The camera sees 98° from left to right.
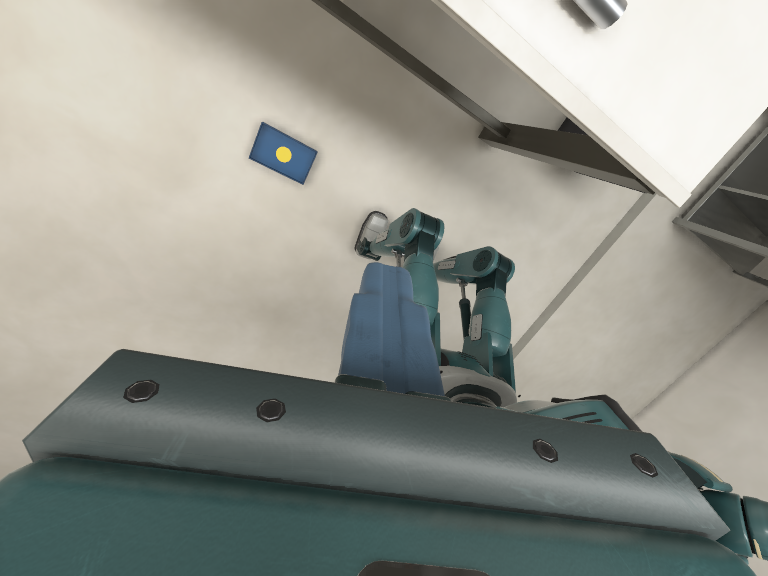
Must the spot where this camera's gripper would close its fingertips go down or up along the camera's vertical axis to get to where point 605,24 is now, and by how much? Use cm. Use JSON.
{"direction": "up", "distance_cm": 35.3}

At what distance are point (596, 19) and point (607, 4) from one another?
1.9cm

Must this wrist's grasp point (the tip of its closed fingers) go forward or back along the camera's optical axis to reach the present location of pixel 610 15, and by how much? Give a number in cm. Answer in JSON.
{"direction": "forward", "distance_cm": 28.6}

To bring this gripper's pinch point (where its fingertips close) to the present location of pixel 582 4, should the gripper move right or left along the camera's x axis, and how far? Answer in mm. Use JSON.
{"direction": "right", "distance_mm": 259}

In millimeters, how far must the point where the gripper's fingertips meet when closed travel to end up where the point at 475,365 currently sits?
688

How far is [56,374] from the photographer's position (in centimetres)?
143.7

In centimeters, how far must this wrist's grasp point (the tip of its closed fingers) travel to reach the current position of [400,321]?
4.4

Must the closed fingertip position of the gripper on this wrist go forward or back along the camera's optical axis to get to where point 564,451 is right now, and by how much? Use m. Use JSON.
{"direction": "back", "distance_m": 0.090}

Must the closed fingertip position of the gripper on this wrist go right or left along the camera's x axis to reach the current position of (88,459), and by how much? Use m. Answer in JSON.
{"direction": "left", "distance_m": 0.041}

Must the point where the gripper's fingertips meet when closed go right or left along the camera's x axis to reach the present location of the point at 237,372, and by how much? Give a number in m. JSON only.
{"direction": "left", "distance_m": 0.027}

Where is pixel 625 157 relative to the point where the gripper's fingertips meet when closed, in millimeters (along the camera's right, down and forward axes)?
(420, -225, 429)

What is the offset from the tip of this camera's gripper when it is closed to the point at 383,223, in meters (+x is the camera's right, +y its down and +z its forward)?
(-0.002, -0.256, 1.185)

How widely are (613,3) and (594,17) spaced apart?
0.02 meters

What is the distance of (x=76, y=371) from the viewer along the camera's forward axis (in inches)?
57.04

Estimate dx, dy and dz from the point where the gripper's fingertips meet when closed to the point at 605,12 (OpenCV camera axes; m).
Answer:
(0.289, -0.358, 0.284)

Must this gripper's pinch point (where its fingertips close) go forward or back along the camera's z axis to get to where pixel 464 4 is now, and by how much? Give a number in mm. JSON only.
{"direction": "forward", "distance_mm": 276}

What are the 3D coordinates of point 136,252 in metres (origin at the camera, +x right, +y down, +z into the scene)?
(-0.927, -0.133, 1.252)

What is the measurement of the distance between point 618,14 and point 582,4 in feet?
0.16

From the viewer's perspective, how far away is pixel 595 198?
1.53 meters

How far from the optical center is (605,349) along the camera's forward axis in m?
2.10
